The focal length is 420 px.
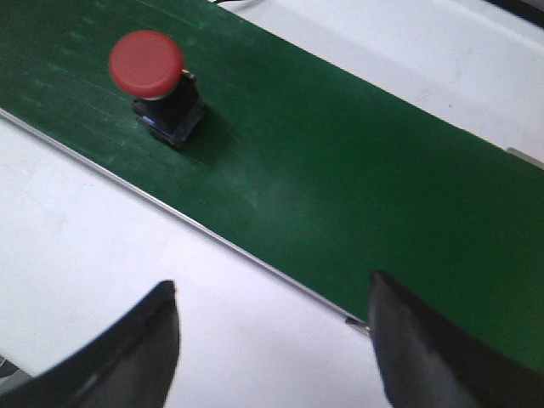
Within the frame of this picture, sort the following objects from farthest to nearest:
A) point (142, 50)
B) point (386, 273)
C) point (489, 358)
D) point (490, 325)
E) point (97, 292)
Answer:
point (97, 292) > point (490, 325) > point (142, 50) > point (386, 273) > point (489, 358)

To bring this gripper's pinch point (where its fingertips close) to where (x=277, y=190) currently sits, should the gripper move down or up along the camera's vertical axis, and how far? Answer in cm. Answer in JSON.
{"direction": "up", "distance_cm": 3.4}

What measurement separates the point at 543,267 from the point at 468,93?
6.69 inches

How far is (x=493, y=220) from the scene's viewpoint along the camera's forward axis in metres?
0.276

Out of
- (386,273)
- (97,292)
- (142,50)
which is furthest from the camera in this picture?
(97,292)

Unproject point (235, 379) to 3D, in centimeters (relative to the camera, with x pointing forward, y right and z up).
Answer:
(31.6, -2.6, -13.9)

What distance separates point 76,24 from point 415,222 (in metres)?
0.277

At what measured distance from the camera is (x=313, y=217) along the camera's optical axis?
0.902ft

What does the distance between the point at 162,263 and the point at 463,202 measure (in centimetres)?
22.7

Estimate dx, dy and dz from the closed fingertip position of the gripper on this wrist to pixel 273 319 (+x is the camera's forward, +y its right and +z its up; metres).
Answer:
(0.210, 0.000, -0.065)

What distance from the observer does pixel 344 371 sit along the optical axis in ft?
1.044

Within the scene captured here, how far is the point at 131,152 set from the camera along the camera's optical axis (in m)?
0.284

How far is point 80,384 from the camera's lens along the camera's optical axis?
6.8 centimetres

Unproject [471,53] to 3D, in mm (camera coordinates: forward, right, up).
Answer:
(386, 184, 129)

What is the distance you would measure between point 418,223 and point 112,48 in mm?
246

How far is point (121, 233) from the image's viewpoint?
1.120 feet

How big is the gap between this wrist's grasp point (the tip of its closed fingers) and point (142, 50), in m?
0.148

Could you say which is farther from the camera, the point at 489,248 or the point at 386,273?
the point at 489,248

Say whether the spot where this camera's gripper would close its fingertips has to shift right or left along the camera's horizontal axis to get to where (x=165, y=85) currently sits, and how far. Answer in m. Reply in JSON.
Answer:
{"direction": "left", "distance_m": 0.053}

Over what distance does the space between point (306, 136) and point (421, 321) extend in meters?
0.213

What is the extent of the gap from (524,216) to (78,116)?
306mm

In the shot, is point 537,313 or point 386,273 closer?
point 386,273

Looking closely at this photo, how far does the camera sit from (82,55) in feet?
0.990

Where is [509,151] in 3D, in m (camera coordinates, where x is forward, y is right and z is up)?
(0.287, 0.163, 0.029)

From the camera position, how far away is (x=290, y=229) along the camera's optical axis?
0.895ft

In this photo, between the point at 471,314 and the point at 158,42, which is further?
the point at 471,314

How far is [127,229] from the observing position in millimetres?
342
